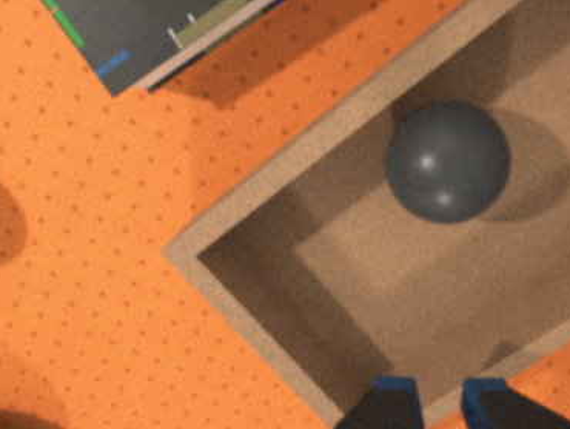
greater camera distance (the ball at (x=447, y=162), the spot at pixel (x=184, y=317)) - The spot at pixel (x=184, y=317).
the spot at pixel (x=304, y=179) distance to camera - 17 cm.
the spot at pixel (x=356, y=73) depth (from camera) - 16 cm.
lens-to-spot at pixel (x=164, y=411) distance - 21 cm.
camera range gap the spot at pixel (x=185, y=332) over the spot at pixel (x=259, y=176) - 6 cm.
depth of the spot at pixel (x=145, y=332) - 20 cm.
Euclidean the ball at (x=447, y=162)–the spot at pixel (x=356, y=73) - 5 cm.
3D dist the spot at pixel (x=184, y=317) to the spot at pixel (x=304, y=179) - 8 cm.
